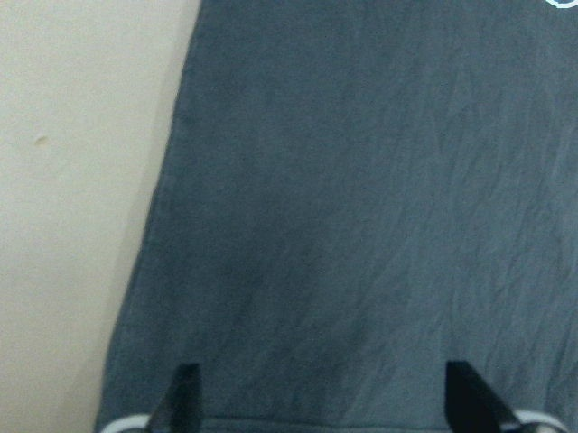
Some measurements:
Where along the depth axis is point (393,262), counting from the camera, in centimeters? Around 26.4 cm
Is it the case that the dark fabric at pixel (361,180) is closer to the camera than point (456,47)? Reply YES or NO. YES
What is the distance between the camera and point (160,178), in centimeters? Around 20.9 cm
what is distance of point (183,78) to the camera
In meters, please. Around 0.224 m
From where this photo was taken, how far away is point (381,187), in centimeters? Around 26.8 cm
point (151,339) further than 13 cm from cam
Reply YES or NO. YES
